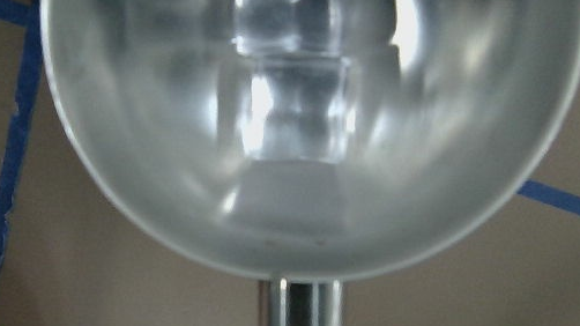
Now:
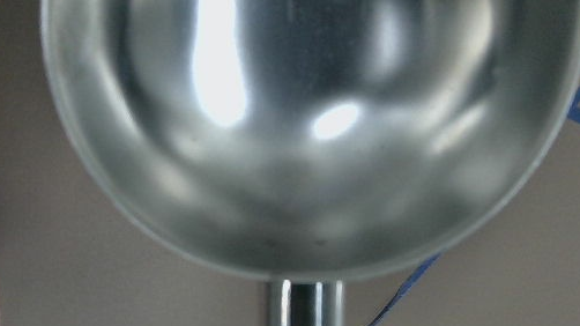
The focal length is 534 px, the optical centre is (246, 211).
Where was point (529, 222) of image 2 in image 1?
out of view
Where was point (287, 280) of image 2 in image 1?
moved
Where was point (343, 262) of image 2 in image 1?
on the gripper
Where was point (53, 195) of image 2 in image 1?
out of view
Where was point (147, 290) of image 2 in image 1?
out of view
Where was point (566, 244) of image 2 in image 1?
out of view
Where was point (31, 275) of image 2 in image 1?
out of view
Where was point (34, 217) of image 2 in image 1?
out of view
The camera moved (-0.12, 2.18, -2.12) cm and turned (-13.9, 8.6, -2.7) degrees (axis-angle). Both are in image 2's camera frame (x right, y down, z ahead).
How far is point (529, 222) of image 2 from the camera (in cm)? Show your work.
In image 1: out of view, so can't triangulate
Depth ≈ 44.8 cm
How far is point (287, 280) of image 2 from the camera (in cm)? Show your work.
In image 1: it moved, so can't triangulate
Depth ≈ 10.4 cm
